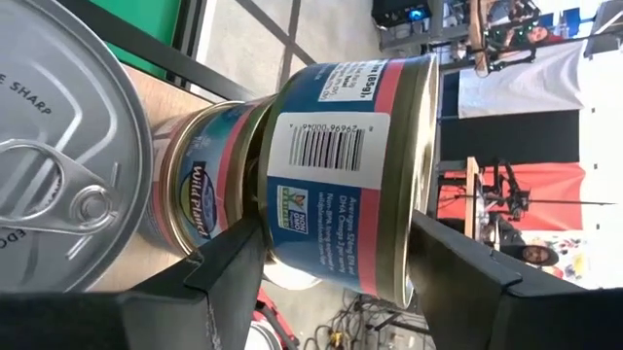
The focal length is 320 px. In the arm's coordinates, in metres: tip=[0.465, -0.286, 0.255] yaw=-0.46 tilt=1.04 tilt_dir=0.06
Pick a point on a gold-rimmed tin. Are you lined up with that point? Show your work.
Gold-rimmed tin: at (205, 195)
Where the gripper would land if it went straight down: (250, 221)
Gap right in the image ≈ -0.023 m
Gap up in the image ≈ 0.010 m
Image right, in the arm's axes = (cos(yaw), sin(yaw)) = (cos(-0.46), sin(-0.46)) = (0.896, -0.444)
Image up, in the arm's axes = (-sin(yaw), cos(yaw)) = (0.444, 0.896)
Move = gap right * image right + gap up * image up = -0.023 * (0.896, -0.444) + 0.010 * (0.444, 0.896) = (-0.016, 0.019) m
Target = tip + move = (0.465, -0.286) + (-0.016, 0.019) = (0.449, -0.267) m
Distance to move = sqrt((-0.016)^2 + 0.019^2) = 0.025 m
Lined up (within 0.02 m)? 0.025 >= 0.02, so no
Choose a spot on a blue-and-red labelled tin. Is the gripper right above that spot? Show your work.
Blue-and-red labelled tin: at (341, 165)
Where the gripper would land if it went straight down: (250, 221)
Gap right in the image ≈ -0.022 m, ignoring height (the point only appears right of the landing spot because of the viewpoint)
Gap up in the image ≈ 0.018 m
Image right, in the arm's axes = (cos(yaw), sin(yaw)) = (cos(-0.46), sin(-0.46)) = (0.896, -0.444)
Image up, in the arm's axes = (-sin(yaw), cos(yaw)) = (0.444, 0.896)
Move = gap right * image right + gap up * image up = -0.022 * (0.896, -0.444) + 0.018 * (0.444, 0.896) = (-0.012, 0.026) m
Target = tip + move = (0.465, -0.286) + (-0.012, 0.026) = (0.453, -0.260) m
Distance to move = sqrt((-0.012)^2 + 0.026^2) = 0.029 m
Lined up (within 0.02 m)? 0.029 >= 0.02, so no
